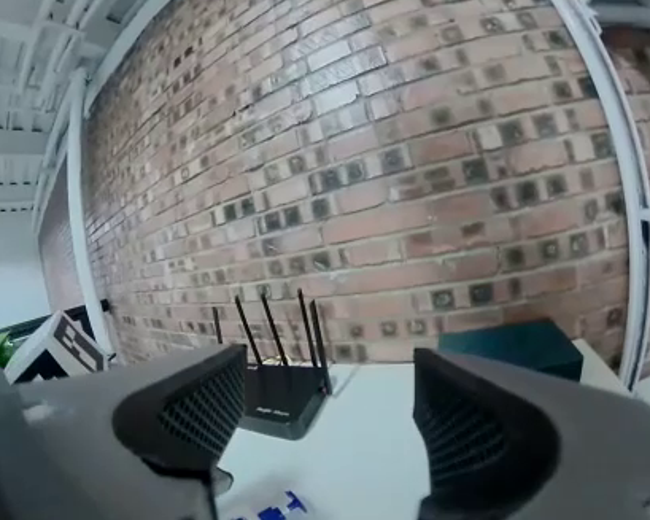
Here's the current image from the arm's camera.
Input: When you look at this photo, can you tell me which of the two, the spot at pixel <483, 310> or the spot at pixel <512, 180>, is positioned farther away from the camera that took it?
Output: In terms of distance to the camera, between the spot at pixel <483, 310> and the spot at pixel <512, 180> the larger belongs to the spot at pixel <483, 310>.
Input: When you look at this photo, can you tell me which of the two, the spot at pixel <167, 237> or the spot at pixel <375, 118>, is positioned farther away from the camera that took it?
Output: In terms of distance to the camera, between the spot at pixel <167, 237> and the spot at pixel <375, 118> the larger belongs to the spot at pixel <167, 237>.
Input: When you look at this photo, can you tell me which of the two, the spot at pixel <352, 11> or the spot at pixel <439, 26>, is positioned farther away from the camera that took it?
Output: In terms of distance to the camera, between the spot at pixel <352, 11> and the spot at pixel <439, 26> the larger belongs to the spot at pixel <352, 11>.
